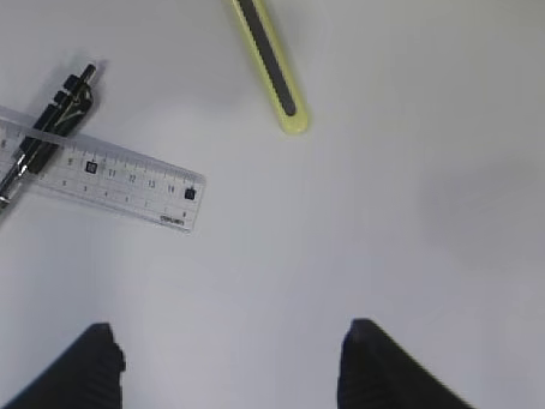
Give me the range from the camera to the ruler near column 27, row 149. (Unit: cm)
roughly 26.8 cm

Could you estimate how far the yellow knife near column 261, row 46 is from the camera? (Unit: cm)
roughly 29.1 cm

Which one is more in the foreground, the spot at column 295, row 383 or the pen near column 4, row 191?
the pen near column 4, row 191

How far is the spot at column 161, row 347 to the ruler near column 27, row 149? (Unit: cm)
roughly 11.8 cm

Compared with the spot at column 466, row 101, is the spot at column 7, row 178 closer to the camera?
yep

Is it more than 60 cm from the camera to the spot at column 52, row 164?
nope

